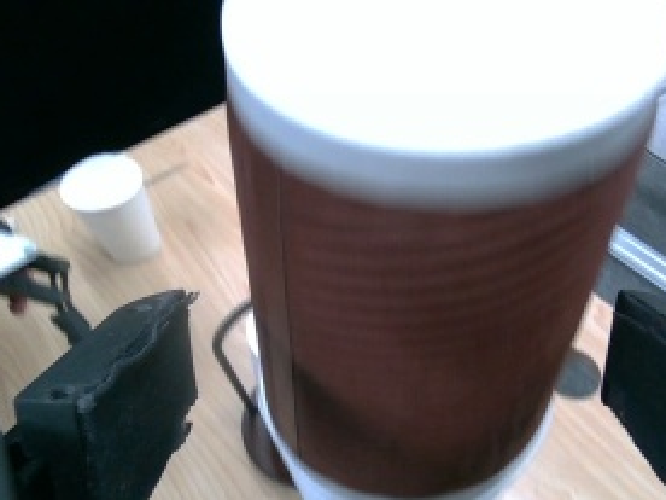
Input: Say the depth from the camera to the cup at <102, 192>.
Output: Close to 51.1 cm.
